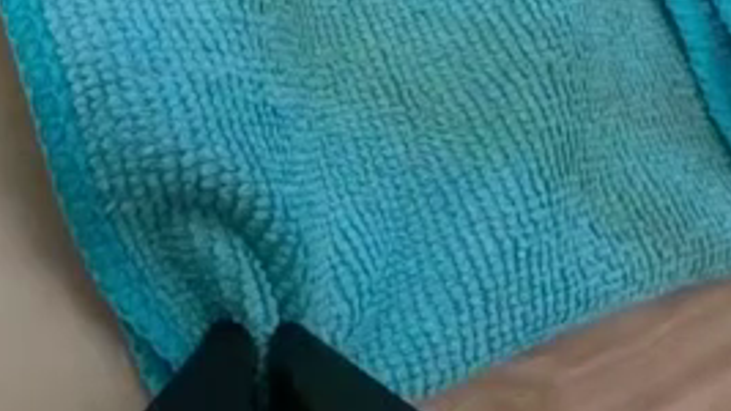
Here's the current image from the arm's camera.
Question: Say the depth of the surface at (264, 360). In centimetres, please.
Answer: 9.9 cm

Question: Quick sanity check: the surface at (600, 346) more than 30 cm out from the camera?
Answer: no

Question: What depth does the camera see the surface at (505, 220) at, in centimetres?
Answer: 13.2 cm

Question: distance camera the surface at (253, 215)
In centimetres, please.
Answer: 10.5 cm

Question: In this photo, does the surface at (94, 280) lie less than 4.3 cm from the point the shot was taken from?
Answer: no

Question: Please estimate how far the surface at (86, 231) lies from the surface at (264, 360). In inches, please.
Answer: 1.0 in

